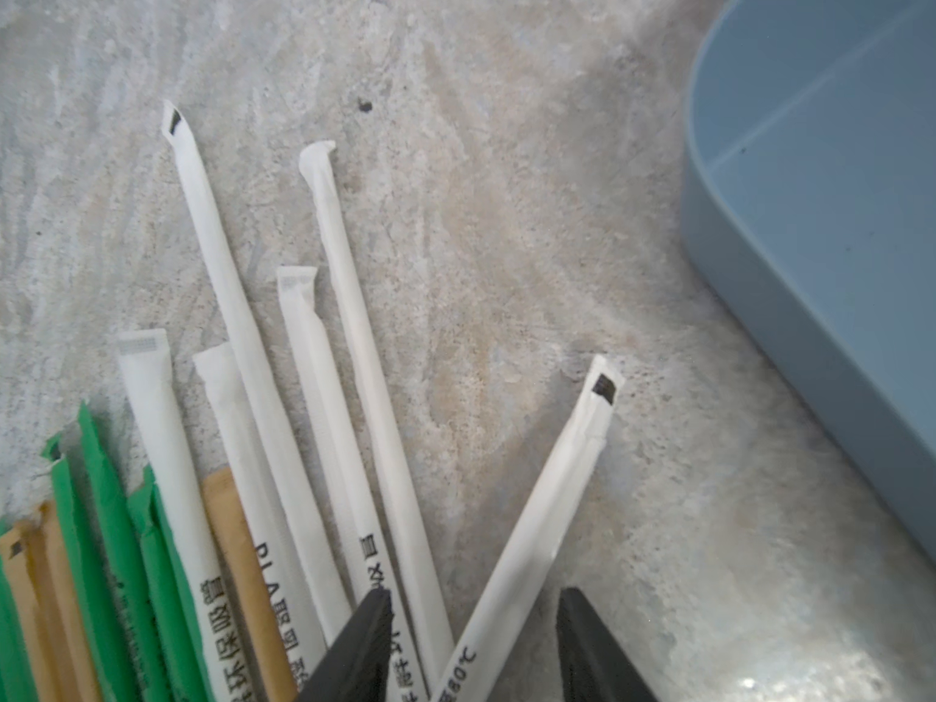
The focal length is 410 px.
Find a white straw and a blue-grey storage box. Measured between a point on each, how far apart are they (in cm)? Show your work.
White straw: pixel (462, 688), depth: about 10.2 cm
Blue-grey storage box: pixel (876, 199), depth: about 9.7 cm
Offset in the image plane: about 14.9 cm
Depth offset = 10.2 - 9.7 = 0.5 cm
Straight-line distance = sqrt(offset in the image plane^2 + depth offset^2) = sqrt(14.9^2 + 0.5^2) = 14.9 cm
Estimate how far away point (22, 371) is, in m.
0.15
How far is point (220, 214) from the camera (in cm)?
14.5
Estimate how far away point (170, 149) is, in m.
0.15
